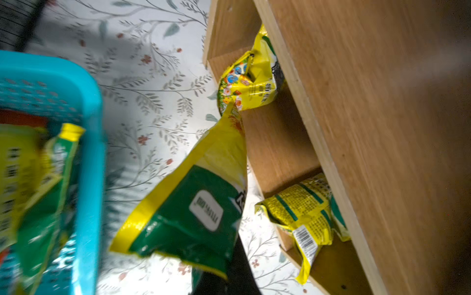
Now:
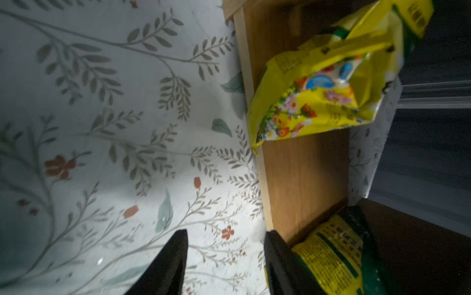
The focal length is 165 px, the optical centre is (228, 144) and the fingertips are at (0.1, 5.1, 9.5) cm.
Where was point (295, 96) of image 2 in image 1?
[228, 88]
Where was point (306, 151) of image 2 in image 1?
[271, 124]
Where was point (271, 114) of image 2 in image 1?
[222, 99]
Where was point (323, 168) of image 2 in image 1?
[293, 135]
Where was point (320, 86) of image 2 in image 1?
[234, 79]
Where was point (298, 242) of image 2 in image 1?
[282, 190]
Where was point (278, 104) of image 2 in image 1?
[222, 94]
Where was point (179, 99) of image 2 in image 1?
[186, 107]
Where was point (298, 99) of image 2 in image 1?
[231, 89]
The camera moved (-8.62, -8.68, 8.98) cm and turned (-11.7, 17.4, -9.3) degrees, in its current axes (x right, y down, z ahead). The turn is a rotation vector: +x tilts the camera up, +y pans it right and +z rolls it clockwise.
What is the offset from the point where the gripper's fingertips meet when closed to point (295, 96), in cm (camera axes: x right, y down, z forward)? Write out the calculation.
Match in image 1: (228, 88)
Lens distortion: small
Without the rotation = (228, 88) rotated by (11.7, -17.4, 9.3) degrees = (187, 40)
Parallax in x = 187 - 295 = -108 px
Pixels from centre = 187 - 228 = -41 px
Depth = (focal length * move right - pixels from centre * move ahead) / parallax = (165 * (-8.62) - (-41) * 8.98) / (-108) = (-1422.3 - (-368.18)) / (-108) = -1054.12 / (-108) = 9.8 cm
Right of the camera ~ 3.9 cm
Down from the camera ~ -2.6 cm
Offset = (right, down, depth) - fingertips = (3.9, -2.6, 9.8) - (0.1, 5.1, 9.5) = (3.8, -7.7, 0.3) cm
Would closing now pinch that exact spot? no
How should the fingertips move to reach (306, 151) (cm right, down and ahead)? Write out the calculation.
Match in image 1: (271, 124)
Lens distortion: small
Without the rotation = (271, 124) rotated by (11.7, -17.4, 9.3) degrees = (226, 93)
Parallax in x = 226 - 306 = -80 px
Pixels from centre = 226 - 228 = -2 px
Depth = (focal length * move right - pixels from centre * move ahead) / parallax = (165 * (-8.62) - (-2) * 8.98) / (-80) = (-1422.3 - (-17.96)) / (-80) = -1404.34 / (-80) = 17.6 cm
Right of the camera = (x - centre x) * depth / focal length = (306 - 228) * 17.6 / 165 = 8.3 cm
Down from the camera = (y - centre y) * depth / focal length = (151 - 144) * 17.6 / 165 = 0.7 cm
Offset = (right, down, depth) - fingertips = (8.3, 0.7, 17.6) - (0.1, 5.1, 9.5) = (8.2, -4.4, 8.1) cm
Would closing now pinch that exact spot? no
